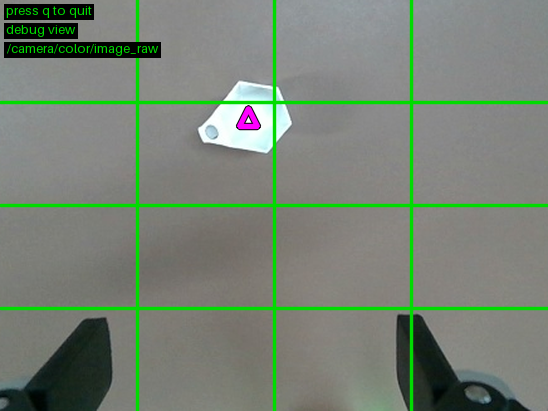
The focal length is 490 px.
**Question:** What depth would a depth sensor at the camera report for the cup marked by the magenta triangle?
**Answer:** ~646 mm

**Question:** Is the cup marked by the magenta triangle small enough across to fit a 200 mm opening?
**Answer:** yes

